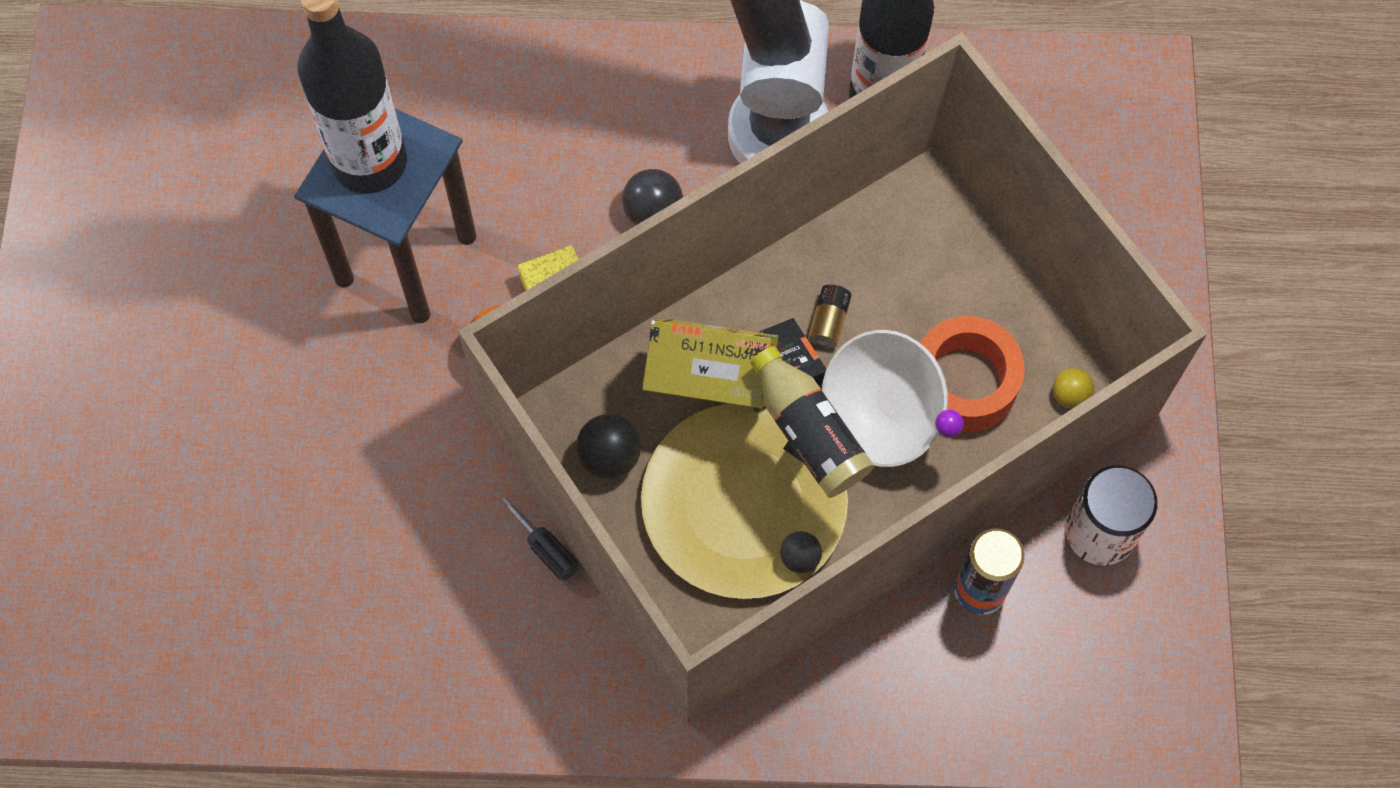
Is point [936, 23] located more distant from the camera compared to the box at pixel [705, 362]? yes
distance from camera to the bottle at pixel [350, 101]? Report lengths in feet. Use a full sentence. The bottle at pixel [350, 101] lies at roughly 6.1 ft from the camera.
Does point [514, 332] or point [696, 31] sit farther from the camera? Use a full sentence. Of point [514, 332] and point [696, 31], the one sitting further away is point [696, 31].
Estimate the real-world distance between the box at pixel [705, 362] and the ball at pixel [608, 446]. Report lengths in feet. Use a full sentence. The direct distance between the box at pixel [705, 362] and the ball at pixel [608, 446] works out to 0.4 ft.
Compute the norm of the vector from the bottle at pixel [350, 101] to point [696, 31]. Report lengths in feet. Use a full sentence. The bottle at pixel [350, 101] and point [696, 31] sit about 2.0 ft from each other.
